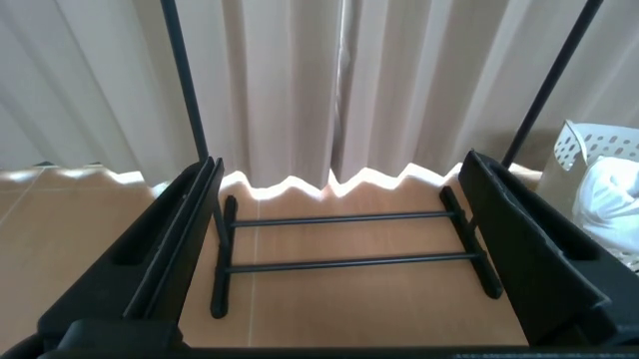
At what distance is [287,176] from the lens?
3.788ft

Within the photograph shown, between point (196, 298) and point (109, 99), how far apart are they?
59.6 centimetres

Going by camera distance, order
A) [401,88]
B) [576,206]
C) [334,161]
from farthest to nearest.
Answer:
[334,161] → [401,88] → [576,206]

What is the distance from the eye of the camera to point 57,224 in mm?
1031

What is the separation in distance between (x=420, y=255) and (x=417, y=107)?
0.456 m

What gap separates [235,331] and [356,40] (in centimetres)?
78.9

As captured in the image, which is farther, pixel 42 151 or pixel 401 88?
pixel 42 151

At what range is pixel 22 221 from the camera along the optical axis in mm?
1038

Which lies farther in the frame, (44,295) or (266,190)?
(266,190)

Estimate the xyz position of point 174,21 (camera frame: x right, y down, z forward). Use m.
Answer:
(-0.236, -0.260, 0.533)

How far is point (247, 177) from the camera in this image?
1121 mm

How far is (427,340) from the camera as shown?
0.798 meters

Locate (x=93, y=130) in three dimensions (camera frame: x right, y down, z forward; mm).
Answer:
(-717, -156, 1034)

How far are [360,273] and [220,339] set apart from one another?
40.7 centimetres

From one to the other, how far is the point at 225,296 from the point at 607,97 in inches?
51.26

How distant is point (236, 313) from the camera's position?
0.831 meters

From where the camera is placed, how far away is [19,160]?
1144 mm

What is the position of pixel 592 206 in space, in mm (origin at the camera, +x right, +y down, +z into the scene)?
(617, 64, 723)

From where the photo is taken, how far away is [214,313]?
2.683 ft

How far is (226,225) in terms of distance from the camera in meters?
0.998

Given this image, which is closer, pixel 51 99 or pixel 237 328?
pixel 237 328

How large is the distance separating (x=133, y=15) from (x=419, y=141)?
3.029 feet

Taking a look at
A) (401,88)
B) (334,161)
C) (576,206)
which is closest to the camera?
(576,206)
